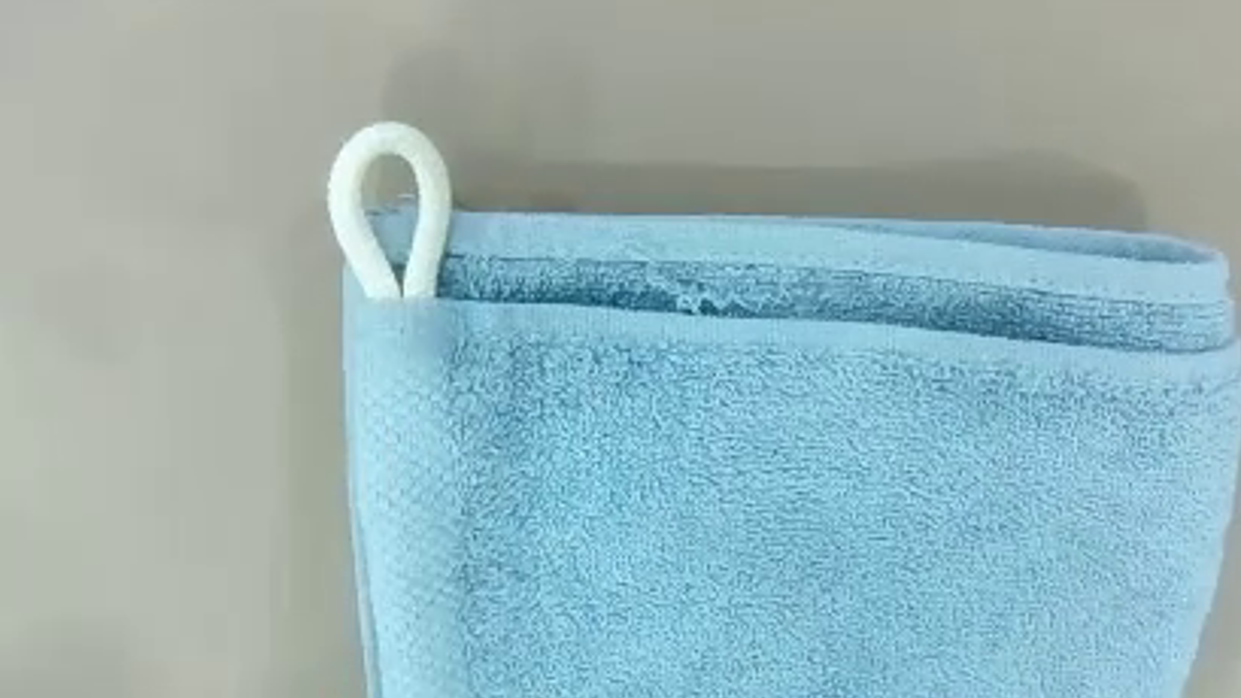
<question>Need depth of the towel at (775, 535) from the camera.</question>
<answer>It's 212mm away.</answer>
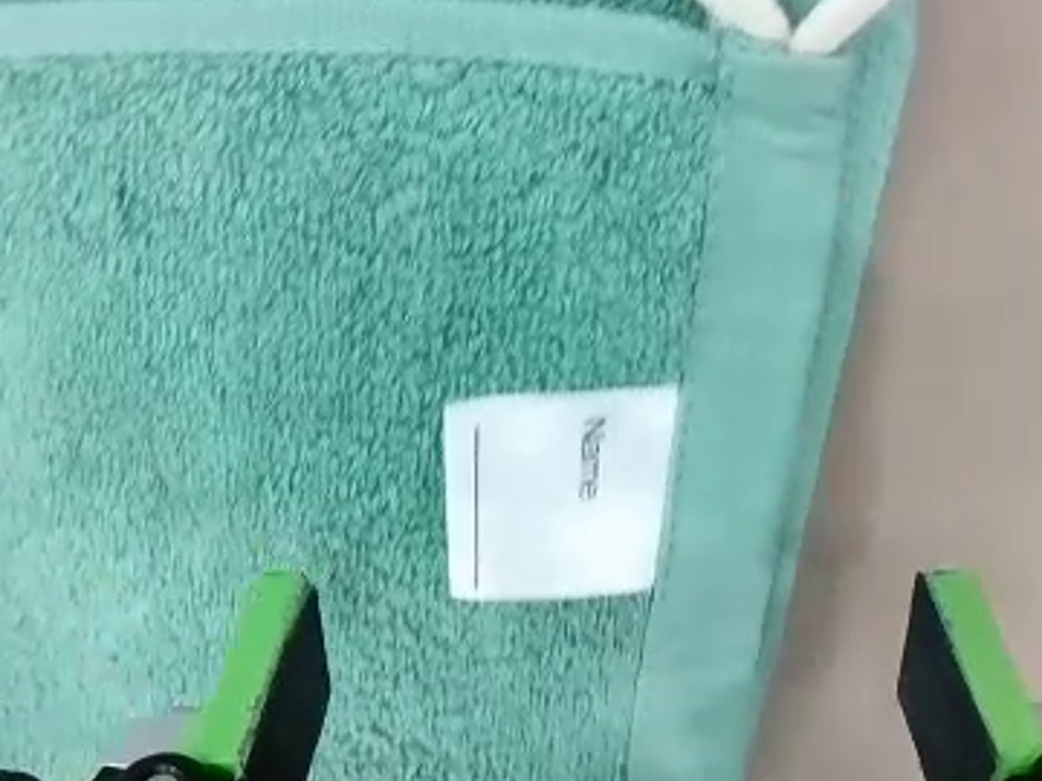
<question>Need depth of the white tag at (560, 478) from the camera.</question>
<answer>It's 146mm away.</answer>
